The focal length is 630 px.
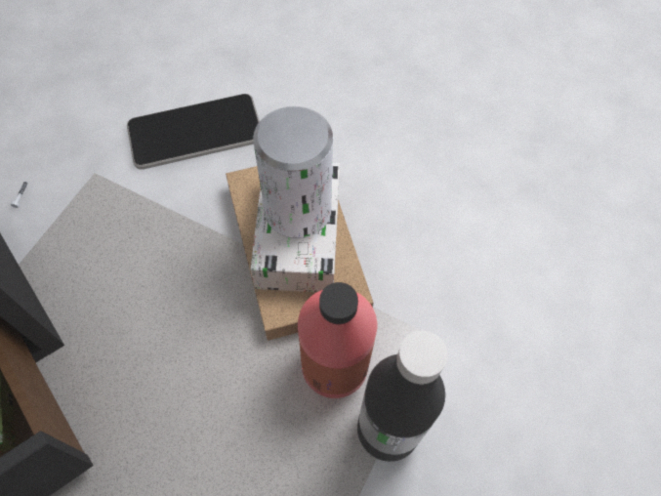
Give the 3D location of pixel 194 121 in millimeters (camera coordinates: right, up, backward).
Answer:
(-165, 154, -760)

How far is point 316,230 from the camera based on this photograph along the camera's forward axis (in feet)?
1.975

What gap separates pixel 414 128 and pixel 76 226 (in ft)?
1.353

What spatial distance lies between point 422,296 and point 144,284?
29.6cm

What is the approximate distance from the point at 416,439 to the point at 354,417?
111 mm

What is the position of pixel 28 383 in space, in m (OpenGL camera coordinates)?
(-0.260, -0.117, -0.532)

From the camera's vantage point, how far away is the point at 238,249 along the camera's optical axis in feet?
2.251

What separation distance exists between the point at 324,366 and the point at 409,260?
0.204 meters

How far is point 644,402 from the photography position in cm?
61.7

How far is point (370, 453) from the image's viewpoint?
0.584 metres

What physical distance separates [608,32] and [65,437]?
810mm

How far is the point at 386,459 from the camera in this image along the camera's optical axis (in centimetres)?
57.6

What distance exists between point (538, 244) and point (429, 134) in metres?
0.186

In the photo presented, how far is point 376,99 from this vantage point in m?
0.789

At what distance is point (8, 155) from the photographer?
0.743 m

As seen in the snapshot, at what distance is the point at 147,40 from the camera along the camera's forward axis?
0.832 metres

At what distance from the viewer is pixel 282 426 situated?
599 millimetres

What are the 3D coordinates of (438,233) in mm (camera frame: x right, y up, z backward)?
(120, 16, -701)
